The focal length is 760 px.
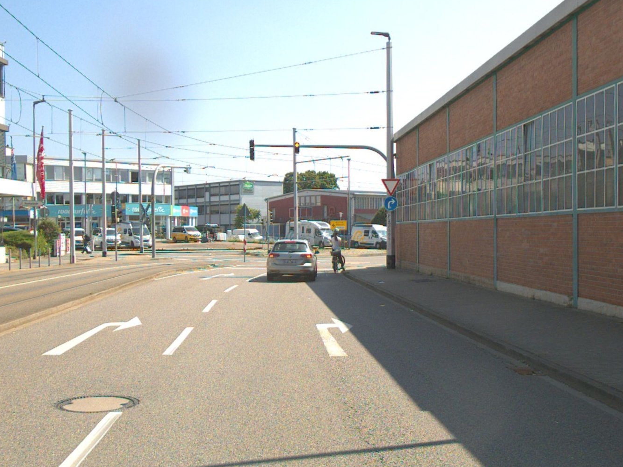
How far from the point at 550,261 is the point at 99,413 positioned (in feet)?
37.3

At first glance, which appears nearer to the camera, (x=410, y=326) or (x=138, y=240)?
(x=410, y=326)

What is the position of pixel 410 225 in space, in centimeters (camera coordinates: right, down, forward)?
(402, -32, 3085)

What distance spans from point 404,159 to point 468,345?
71.9ft

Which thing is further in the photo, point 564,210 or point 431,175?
point 431,175

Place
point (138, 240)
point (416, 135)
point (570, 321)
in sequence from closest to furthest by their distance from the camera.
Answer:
point (570, 321), point (416, 135), point (138, 240)

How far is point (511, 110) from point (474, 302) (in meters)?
4.64

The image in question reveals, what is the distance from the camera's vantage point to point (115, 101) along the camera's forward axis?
1306 inches

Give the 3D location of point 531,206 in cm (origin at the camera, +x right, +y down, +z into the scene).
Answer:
(484, -56, 1683)

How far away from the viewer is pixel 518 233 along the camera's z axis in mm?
17721

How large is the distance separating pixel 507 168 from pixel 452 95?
538cm

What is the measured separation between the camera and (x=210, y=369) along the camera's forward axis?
8956 millimetres

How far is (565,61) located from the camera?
1491 cm

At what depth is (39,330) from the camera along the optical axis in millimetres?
12473

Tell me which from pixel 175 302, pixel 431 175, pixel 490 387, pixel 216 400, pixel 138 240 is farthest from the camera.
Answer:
pixel 138 240

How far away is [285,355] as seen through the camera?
986 cm

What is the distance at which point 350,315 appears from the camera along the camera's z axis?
15.2 metres

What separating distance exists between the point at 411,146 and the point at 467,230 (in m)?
9.13

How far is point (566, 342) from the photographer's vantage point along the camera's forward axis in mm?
10432

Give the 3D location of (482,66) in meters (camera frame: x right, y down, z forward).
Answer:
(4.47, -4.16, 19.99)

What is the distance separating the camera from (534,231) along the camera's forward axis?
16.7 meters

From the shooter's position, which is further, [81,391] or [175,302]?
[175,302]

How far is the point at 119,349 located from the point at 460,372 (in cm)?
463
